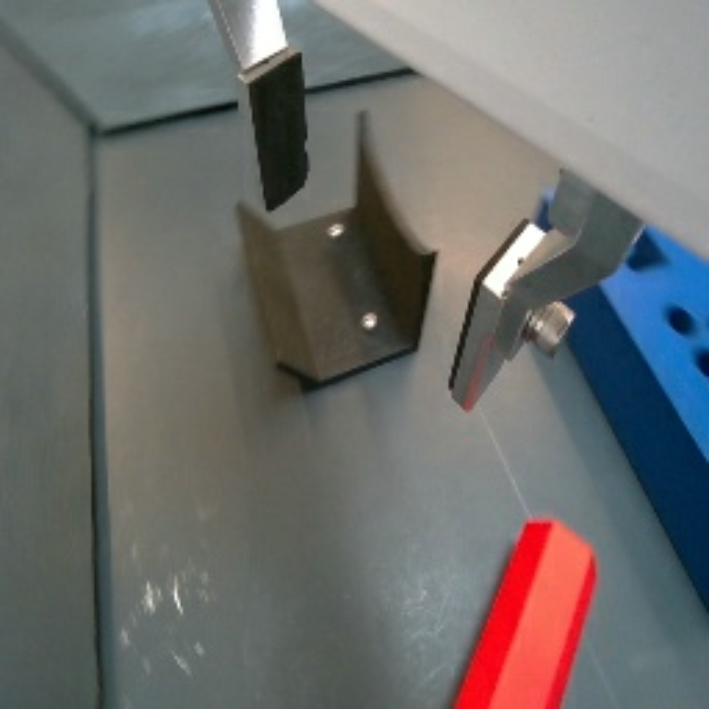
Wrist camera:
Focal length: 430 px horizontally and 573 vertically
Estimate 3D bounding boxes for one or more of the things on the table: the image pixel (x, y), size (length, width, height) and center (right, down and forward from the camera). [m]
dark metal bracket: [342, 294], [0.118, 0.102, 0.060], [-0.021, -0.049, 0.313] m

